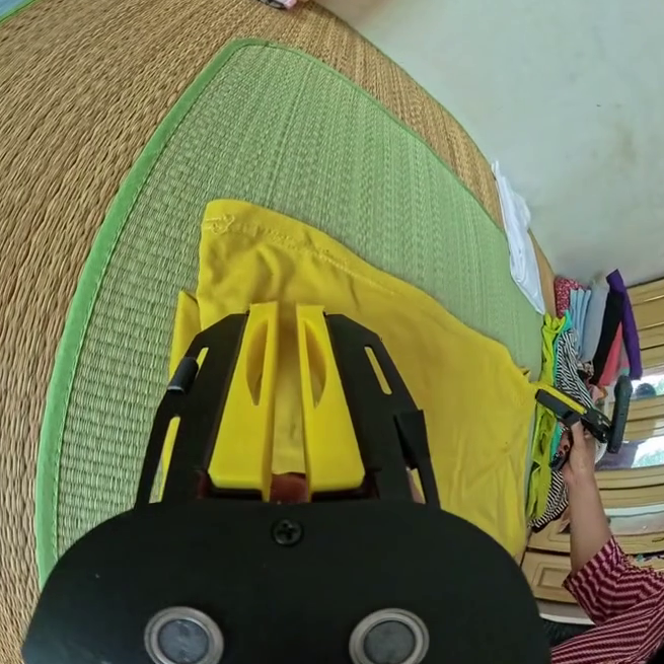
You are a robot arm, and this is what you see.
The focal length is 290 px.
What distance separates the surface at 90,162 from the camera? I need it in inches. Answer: That's 5.9in.
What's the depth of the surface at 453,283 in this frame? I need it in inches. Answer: Estimated at 19.1in.
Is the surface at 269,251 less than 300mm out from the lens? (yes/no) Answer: Yes
